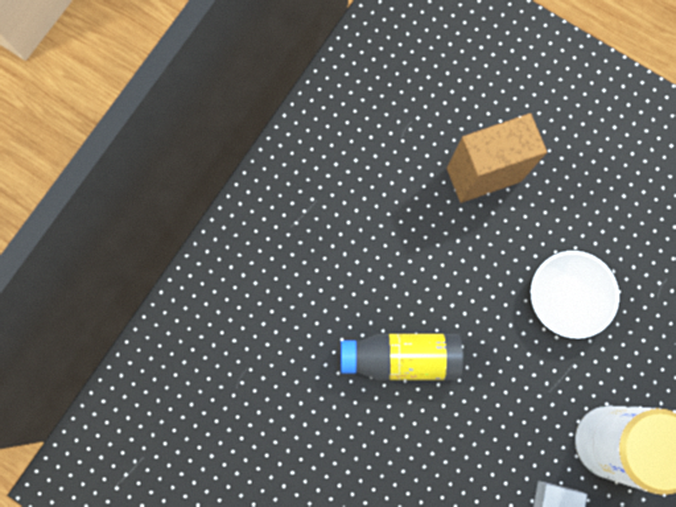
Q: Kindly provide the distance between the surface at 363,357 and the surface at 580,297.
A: 9 in
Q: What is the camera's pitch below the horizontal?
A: 80 degrees
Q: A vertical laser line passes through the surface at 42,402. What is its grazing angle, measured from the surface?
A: 0 degrees
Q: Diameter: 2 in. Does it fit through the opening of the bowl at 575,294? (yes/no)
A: Yes
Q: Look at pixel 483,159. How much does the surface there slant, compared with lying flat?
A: 0 degrees
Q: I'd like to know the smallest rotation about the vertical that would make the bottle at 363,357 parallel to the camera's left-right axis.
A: 0 degrees
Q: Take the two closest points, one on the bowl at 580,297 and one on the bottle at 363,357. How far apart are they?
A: 3 in
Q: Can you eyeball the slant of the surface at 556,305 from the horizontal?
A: 2 degrees
